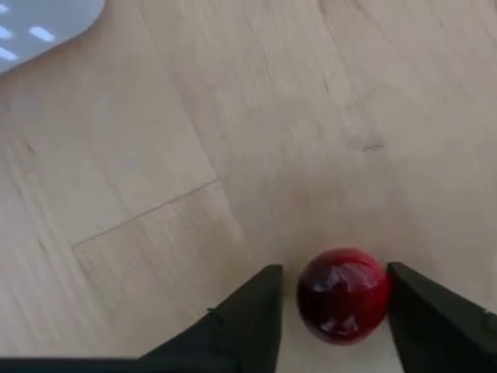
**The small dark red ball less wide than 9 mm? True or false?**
false

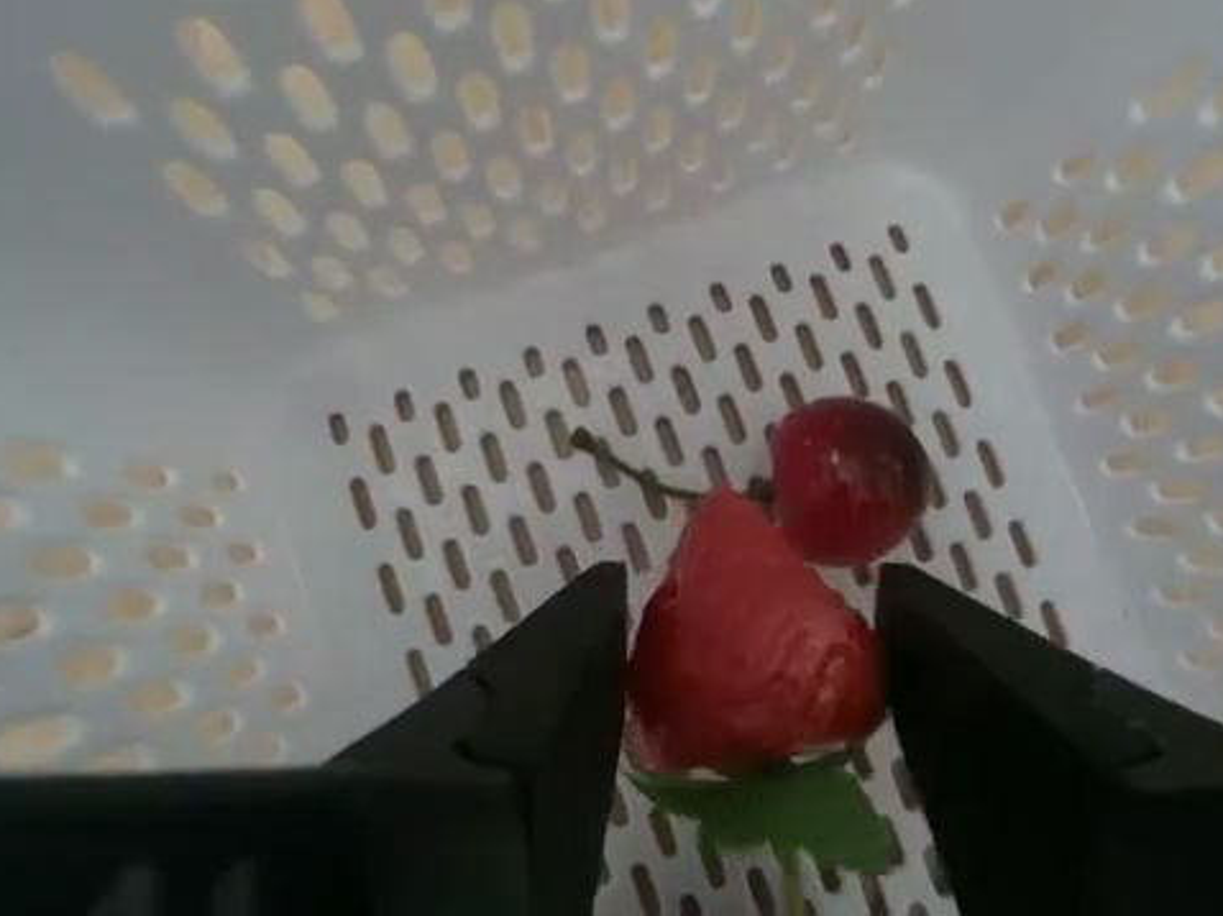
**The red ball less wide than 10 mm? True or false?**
false

